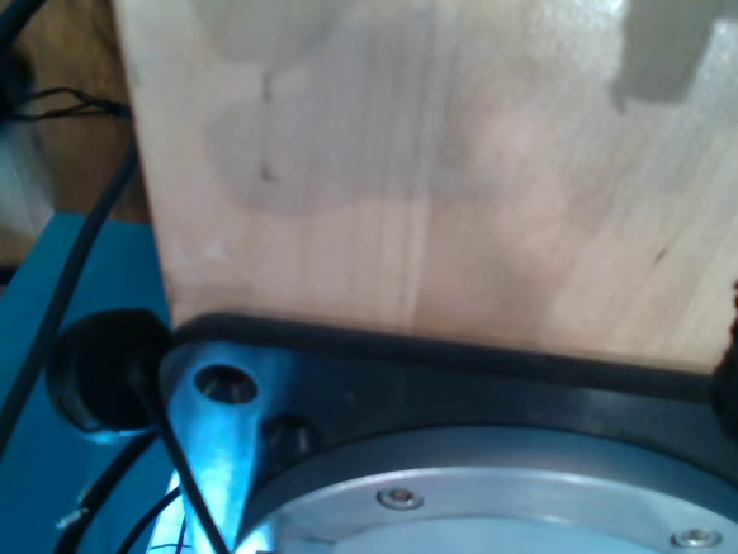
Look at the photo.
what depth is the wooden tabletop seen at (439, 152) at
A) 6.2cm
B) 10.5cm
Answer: B
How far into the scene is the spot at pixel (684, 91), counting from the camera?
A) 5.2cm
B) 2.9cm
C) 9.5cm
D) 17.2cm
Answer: C
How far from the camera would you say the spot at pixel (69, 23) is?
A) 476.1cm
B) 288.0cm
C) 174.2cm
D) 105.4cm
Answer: D
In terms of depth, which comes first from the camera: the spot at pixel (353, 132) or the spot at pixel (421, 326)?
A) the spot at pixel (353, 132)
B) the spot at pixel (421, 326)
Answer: A
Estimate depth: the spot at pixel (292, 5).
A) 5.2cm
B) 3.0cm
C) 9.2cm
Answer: C
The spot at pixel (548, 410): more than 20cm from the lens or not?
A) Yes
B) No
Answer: B
